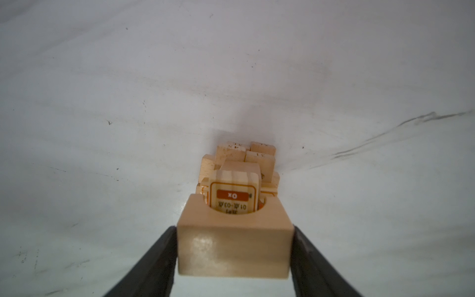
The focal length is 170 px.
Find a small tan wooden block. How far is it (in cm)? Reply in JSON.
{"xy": [240, 244], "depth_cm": 8.3}
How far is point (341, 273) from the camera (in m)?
0.191
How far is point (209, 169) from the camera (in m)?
0.157
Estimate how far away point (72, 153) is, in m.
0.205
